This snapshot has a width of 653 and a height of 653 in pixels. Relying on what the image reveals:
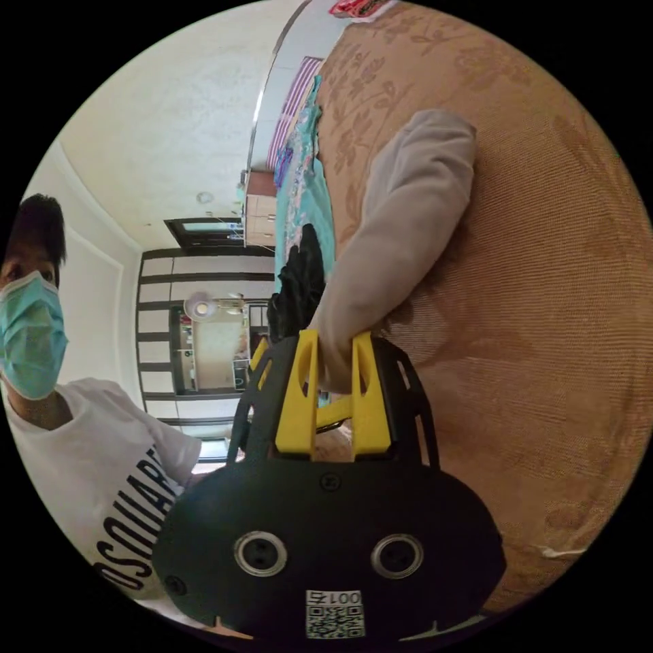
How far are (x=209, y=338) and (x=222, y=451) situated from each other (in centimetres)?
262.6

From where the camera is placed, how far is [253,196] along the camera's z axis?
187.3 centimetres

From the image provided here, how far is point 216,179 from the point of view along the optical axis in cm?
187.1

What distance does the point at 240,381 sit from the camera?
400.7 centimetres

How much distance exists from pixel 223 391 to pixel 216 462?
5.667ft

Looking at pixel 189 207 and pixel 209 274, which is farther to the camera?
pixel 209 274

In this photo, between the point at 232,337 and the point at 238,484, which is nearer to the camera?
the point at 238,484

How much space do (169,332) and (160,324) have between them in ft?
1.025

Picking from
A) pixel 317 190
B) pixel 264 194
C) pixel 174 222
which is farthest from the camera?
pixel 174 222

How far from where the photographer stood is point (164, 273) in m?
3.279

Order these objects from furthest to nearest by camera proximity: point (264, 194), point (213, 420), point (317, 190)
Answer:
1. point (213, 420)
2. point (264, 194)
3. point (317, 190)

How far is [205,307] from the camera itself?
3472 millimetres

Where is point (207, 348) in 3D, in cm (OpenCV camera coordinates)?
(-271.4, 26.9, 373.8)

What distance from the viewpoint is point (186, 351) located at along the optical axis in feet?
11.818

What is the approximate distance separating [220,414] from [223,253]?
3653mm

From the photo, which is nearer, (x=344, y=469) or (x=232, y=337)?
(x=344, y=469)

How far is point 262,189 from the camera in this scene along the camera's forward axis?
1.847 meters

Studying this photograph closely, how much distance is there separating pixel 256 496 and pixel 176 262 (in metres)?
5.134

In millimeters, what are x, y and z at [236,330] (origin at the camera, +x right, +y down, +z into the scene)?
(-2088, -138, 3994)

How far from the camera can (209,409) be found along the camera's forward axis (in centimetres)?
362.6

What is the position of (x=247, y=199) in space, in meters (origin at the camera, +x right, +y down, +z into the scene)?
(-1.031, -1.705, 1.912)

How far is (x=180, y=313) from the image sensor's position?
3523mm

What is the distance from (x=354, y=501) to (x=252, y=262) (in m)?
4.672
